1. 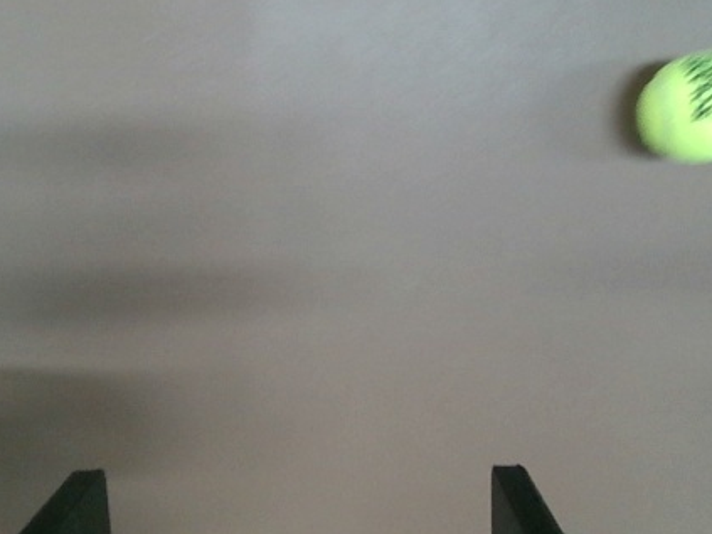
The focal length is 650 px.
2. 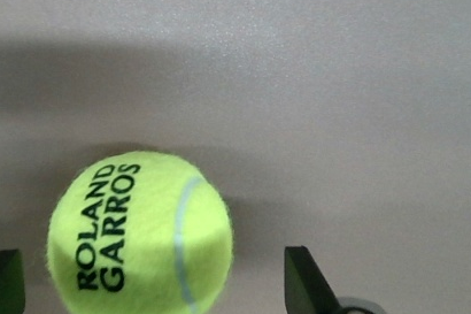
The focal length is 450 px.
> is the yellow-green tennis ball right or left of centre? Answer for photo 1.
Right
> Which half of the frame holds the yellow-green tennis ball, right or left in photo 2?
Left
